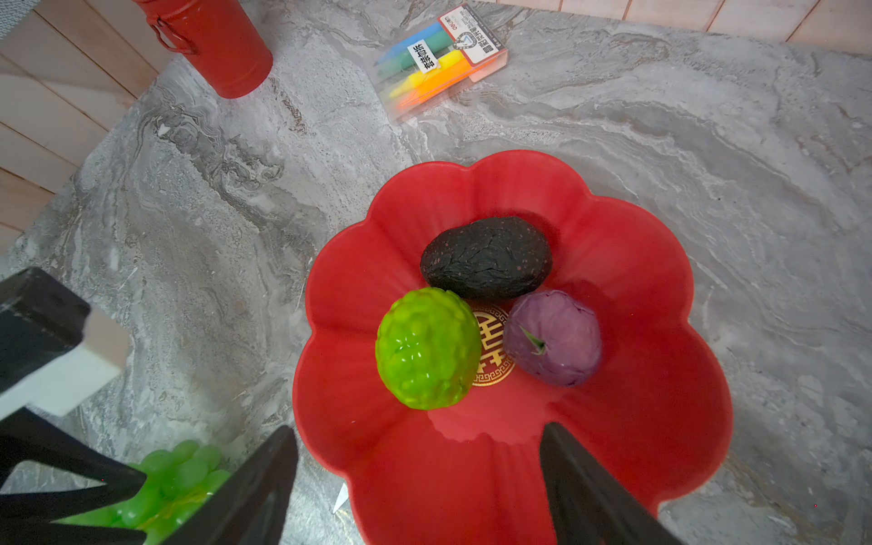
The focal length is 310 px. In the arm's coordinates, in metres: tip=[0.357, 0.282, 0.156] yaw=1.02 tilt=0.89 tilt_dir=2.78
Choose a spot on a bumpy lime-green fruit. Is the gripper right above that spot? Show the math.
Bumpy lime-green fruit: at (428, 345)
Going straight down, the gripper lands at: (463, 424)
Offset right in the picture ≈ -0.012 m
Offset up in the picture ≈ 0.041 m
Picture right, in the arm's axes = (cos(yaw), sin(yaw)) = (cos(1.02), sin(1.02)) = (0.523, 0.852)
Picture up, in the arm's axes = (-sin(yaw), cos(yaw)) = (-0.852, 0.523)
Move = offset right · picture right + offset up · picture up = -0.012 · (0.523, 0.852) + 0.041 · (-0.852, 0.523) = (-0.041, 0.011) m
New position = tip + move = (0.357, 0.282) + (-0.041, 0.011) = (0.316, 0.293) m
Length of the move = √((-0.041)² + 0.011²) = 0.042 m
Lined up (within 0.02 m)? 0.042 ≥ 0.02, so no
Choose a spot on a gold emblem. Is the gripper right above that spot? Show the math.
Gold emblem: at (495, 364)
Going straight down, the gripper lands at: (463, 424)
Offset right in the picture ≈ 0.025 m
Offset up in the picture ≈ 0.039 m
Picture right, in the arm's axes = (cos(yaw), sin(yaw)) = (cos(1.02), sin(1.02)) = (0.523, 0.852)
Picture up, in the arm's axes = (-sin(yaw), cos(yaw)) = (-0.852, 0.523)
Move = offset right · picture right + offset up · picture up = 0.025 · (0.523, 0.852) + 0.039 · (-0.852, 0.523) = (-0.020, 0.042) m
New position = tip + move = (0.357, 0.282) + (-0.020, 0.042) = (0.337, 0.324) m
Length of the move = √((-0.020)² + 0.042²) = 0.047 m
Lined up (within 0.02 m)? 0.047 ≥ 0.02, so no
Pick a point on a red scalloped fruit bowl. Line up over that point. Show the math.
Red scalloped fruit bowl: at (440, 472)
Going straight down, the gripper lands at: (463, 424)
Offset right in the picture ≈ -0.015 m
Offset up in the picture ≈ -0.026 m
Picture right, in the arm's axes = (cos(yaw), sin(yaw)) = (cos(1.02), sin(1.02)) = (0.523, 0.852)
Picture up, in the arm's axes = (-sin(yaw), cos(yaw)) = (-0.852, 0.523)
Move = offset right · picture right + offset up · picture up = -0.015 · (0.523, 0.852) + (-0.026) · (-0.852, 0.523) = (0.014, -0.026) m
New position = tip + move = (0.357, 0.282) + (0.014, -0.026) = (0.371, 0.256) m
Length of the move = √(0.014² + (-0.026)²) = 0.030 m
Lined up already (within 0.02 m)? 0.030 ≥ 0.02, so no
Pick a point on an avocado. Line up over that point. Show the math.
Avocado: at (486, 260)
Going straight down, the gripper lands at: (463, 424)
Offset right in the picture ≈ 0.024 m
Offset up in the picture ≈ 0.095 m
Picture right, in the arm's axes = (cos(yaw), sin(yaw)) = (cos(1.02), sin(1.02)) = (0.523, 0.852)
Picture up, in the arm's axes = (-sin(yaw), cos(yaw)) = (-0.852, 0.523)
Move = offset right · picture right + offset up · picture up = 0.024 · (0.523, 0.852) + 0.095 · (-0.852, 0.523) = (-0.068, 0.070) m
New position = tip + move = (0.357, 0.282) + (-0.068, 0.070) = (0.289, 0.352) m
Length of the move = √((-0.068)² + 0.070²) = 0.098 m
Lined up already (within 0.02 m)? 0.098 ≥ 0.02, so no
